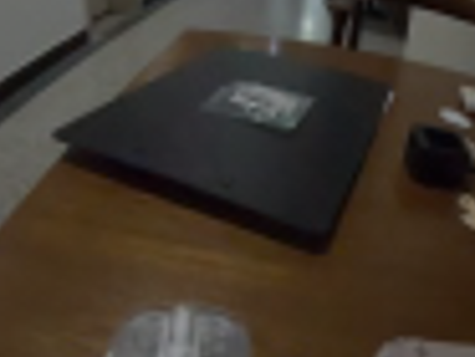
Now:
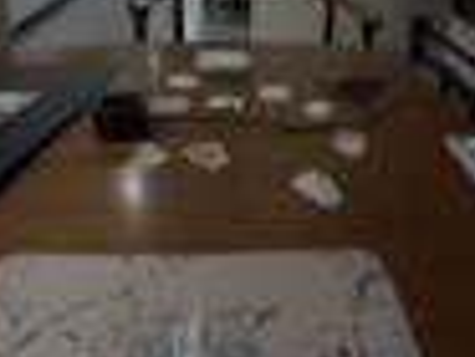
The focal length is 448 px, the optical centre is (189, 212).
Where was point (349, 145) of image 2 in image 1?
out of view
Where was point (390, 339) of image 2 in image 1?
out of view
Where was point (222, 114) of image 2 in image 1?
out of view
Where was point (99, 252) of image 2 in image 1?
out of view
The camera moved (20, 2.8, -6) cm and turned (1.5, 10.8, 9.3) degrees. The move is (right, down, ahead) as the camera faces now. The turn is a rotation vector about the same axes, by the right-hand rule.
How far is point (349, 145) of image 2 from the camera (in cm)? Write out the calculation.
Same point in image 1: out of view, so can't triangulate
Estimated depth ≈ 40.8 cm
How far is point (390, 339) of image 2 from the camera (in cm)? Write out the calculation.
Same point in image 1: out of view, so can't triangulate
Estimated depth ≈ 22.9 cm
